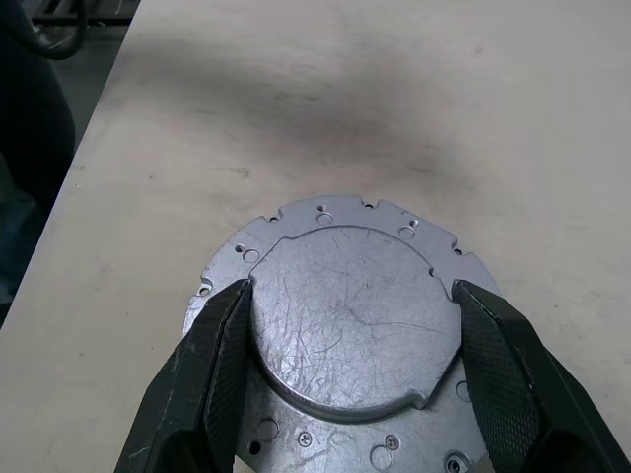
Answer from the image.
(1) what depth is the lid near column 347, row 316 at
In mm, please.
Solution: 97 millimeters, roughly.
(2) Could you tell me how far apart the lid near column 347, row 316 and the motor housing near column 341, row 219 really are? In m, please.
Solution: It comes to 0.031 meters.
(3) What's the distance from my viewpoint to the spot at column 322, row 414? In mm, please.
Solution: 84 millimeters or so.
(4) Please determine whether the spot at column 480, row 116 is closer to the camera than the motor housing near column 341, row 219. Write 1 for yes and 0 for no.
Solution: 0
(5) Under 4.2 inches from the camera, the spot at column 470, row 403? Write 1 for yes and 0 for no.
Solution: 1
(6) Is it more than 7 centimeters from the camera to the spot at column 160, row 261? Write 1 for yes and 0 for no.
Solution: 1
